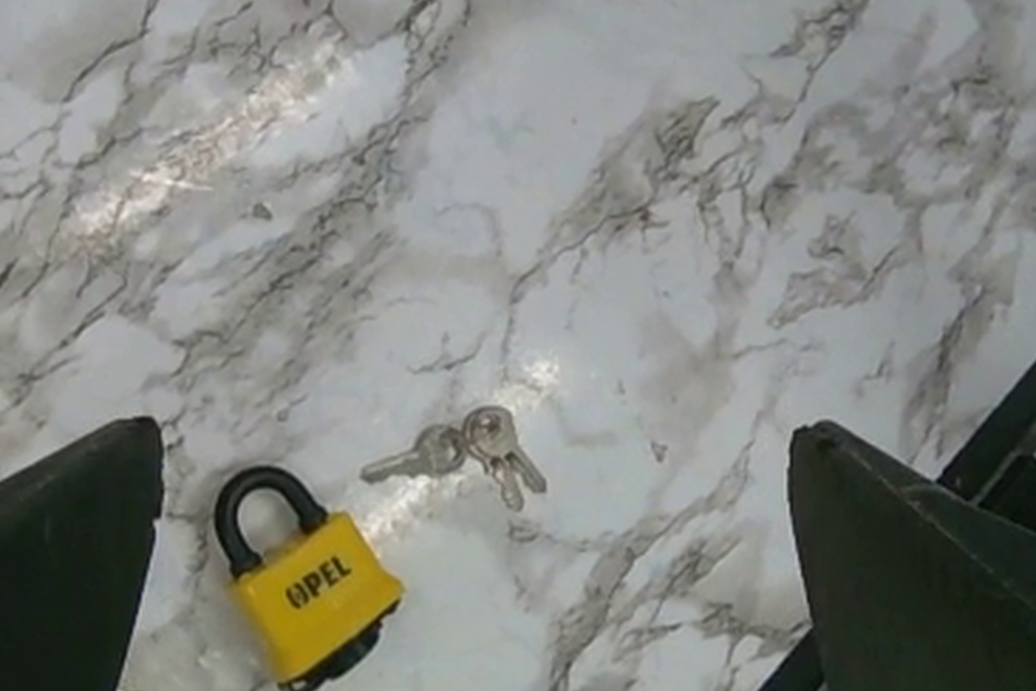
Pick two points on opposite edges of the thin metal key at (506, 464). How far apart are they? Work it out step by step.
Actual size ≈ 3.8 cm
Endpoints: (477, 408), (523, 496)
Size in the image = sqrt((523 - 477)^2 + (496 - 408)^2) = 99 px
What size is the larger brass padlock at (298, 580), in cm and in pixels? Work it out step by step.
Actual size ≈ 7.0 cm
Endpoints: (227, 485), (358, 659)
Size in the image = sqrt((358 - 227)^2 + (659 - 485)^2) = 218 px
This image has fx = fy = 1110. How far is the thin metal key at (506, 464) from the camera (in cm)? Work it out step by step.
Distance = focal length * actual size / size in the image = 1110 * 3.8 / 99 = 42.6 cm
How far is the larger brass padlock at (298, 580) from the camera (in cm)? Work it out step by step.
Distance = focal length * actual size / size in the image = 1110 * 7.0 / 218 = 35.6 cm
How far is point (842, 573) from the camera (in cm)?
12.7
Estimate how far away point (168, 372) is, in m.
0.362
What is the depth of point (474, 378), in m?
0.414
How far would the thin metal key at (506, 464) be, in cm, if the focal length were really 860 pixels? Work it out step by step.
Distance = focal length * actual size / size in the image = 860 * 3.8 / 99 = 33.0 cm
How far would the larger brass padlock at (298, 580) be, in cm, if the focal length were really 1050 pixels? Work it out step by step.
Distance = focal length * actual size / size in the image = 1050 * 7.0 / 218 = 33.7 cm
